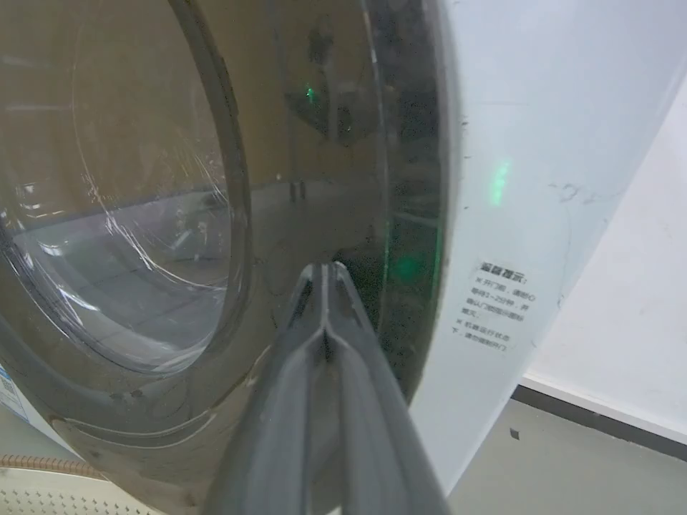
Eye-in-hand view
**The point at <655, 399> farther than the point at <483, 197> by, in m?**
0.545

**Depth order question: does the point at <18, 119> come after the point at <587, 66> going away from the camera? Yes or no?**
Yes.

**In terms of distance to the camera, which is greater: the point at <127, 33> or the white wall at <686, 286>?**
white wall at <686, 286>

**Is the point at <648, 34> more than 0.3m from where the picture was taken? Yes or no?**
No.

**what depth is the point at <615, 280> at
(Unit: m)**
0.638

